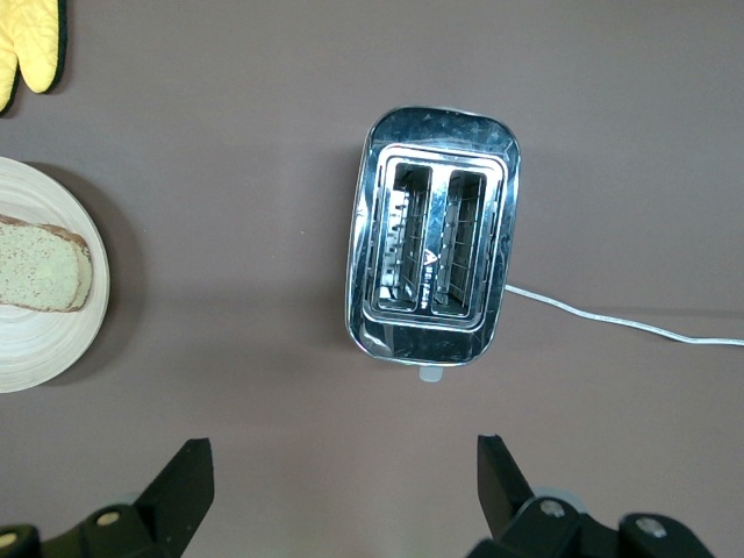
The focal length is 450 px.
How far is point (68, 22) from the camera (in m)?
0.567
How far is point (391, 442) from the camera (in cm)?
64.4
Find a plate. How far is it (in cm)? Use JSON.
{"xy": [42, 343], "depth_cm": 58.9}
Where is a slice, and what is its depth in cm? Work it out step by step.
Position in the image: (44, 258)
Edge pixels: (46, 224), (46, 310)
Apparent span = 310 - 224 = 86 px
True span ≈ 11.3 cm
Distance from the camera = focal length · true span / apparent span = 450 · 11.3 / 86 = 59.1 cm
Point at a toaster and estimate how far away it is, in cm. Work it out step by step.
Position in the image: (435, 204)
Edge pixels: (413, 364), (448, 108)
Apparent span = √((448 - 413)² + (364 - 108)²) = 258 px
True span ≈ 24.6 cm
Distance from the camera = focal length · true span / apparent span = 450 · 24.6 / 258 = 42.9 cm
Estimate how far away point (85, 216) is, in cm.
55.8
